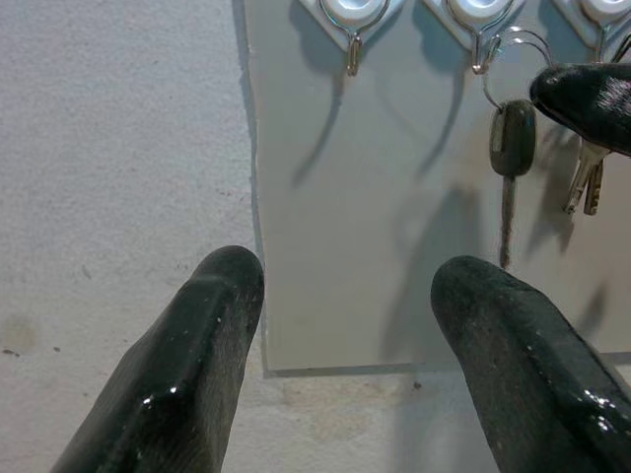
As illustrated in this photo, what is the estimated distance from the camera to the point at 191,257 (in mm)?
217

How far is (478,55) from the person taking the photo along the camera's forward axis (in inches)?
7.59

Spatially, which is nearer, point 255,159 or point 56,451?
point 255,159

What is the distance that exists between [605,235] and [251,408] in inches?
8.79

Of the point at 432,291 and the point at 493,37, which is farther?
the point at 493,37

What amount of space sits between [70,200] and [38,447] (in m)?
0.156

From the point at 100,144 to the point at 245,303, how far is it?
0.524 ft

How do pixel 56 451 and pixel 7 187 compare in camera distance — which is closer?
pixel 7 187

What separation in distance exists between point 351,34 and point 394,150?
0.190ft

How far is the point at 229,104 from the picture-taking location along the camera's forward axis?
0.198 m

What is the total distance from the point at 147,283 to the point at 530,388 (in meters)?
0.203

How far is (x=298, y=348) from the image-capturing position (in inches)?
9.11

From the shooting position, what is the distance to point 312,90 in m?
0.196

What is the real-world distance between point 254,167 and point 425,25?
0.106 metres

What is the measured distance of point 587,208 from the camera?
204 millimetres

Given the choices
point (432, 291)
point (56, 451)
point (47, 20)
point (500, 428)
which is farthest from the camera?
point (56, 451)

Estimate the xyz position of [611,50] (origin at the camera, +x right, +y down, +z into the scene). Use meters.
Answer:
(0.142, -0.090, 0.195)

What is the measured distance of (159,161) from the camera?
20.4cm

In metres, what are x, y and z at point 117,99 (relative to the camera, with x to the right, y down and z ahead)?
(-0.099, -0.067, 0.196)

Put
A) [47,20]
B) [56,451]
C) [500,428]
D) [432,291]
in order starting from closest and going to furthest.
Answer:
[500,428] < [432,291] < [47,20] < [56,451]

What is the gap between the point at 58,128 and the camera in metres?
0.199

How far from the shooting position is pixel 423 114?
19.9 centimetres

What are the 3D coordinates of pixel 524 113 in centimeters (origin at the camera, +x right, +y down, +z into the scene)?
(8.4, -5.0, 16.4)
